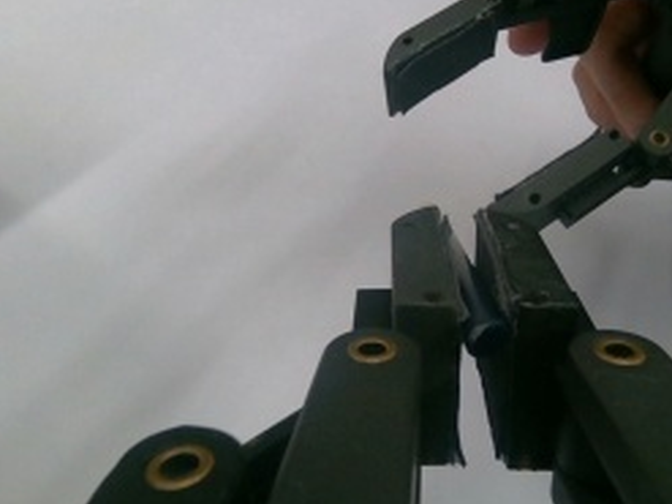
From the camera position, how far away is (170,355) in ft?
0.706

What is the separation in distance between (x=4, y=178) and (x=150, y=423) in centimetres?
12.3

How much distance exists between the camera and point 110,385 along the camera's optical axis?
204mm

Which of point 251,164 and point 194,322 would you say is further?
point 251,164

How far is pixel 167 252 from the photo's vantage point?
244 mm

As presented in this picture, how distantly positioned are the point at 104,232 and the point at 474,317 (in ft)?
0.636

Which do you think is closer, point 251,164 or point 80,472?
point 80,472

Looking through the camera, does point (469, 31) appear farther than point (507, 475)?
No

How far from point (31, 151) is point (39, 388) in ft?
0.368

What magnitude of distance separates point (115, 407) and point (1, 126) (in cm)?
14.3

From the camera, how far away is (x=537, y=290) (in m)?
0.080

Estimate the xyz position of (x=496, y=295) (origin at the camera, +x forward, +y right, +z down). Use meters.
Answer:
(0.087, 0.024, 0.007)

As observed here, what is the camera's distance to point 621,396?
0.062 metres

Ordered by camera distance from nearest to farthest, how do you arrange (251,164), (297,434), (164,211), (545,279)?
1. (297,434)
2. (545,279)
3. (164,211)
4. (251,164)

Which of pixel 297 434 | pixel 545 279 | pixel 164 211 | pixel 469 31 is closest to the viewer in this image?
pixel 297 434

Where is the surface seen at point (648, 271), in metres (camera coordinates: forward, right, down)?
(0.310, 0.173, 0.011)

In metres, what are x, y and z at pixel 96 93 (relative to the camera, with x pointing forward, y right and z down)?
(0.296, -0.113, -0.076)

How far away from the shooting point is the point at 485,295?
9.0 cm

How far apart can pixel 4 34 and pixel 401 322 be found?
1.007 ft

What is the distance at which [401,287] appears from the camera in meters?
0.086

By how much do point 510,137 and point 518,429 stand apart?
0.307m

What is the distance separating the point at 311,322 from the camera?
23.8cm

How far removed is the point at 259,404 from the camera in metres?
0.211
